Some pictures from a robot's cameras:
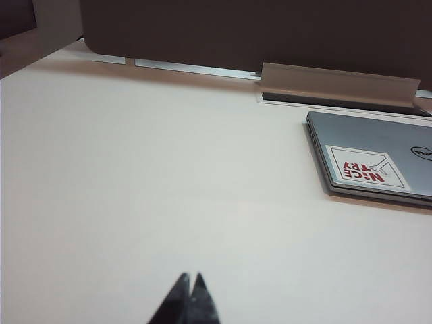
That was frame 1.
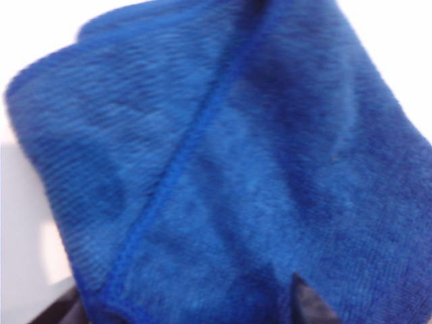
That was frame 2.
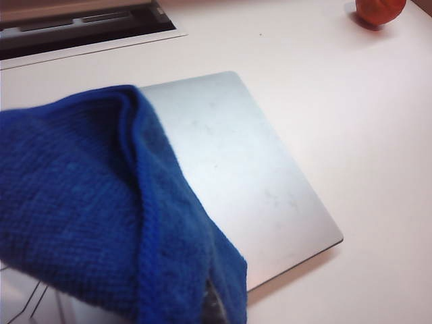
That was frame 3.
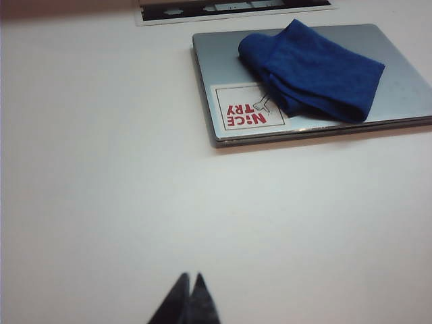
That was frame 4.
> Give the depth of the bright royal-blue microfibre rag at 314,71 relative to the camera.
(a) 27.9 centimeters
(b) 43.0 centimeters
b
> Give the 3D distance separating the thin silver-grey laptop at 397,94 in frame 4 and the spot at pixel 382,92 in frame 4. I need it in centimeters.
2.2 centimeters.
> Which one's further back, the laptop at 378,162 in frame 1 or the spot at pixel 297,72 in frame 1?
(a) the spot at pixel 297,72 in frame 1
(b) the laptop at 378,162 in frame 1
a
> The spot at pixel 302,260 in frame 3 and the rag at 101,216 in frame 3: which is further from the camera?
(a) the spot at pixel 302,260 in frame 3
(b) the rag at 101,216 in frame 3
a
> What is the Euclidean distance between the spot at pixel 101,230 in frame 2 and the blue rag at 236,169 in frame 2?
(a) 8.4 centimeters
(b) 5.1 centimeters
b
